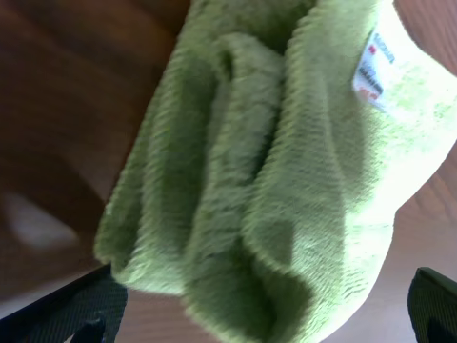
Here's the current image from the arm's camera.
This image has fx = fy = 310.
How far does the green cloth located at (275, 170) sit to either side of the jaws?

Right: 0.4 cm.

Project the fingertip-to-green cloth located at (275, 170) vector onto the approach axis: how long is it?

0.5 cm.

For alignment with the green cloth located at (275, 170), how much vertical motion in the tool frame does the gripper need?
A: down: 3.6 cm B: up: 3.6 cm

B

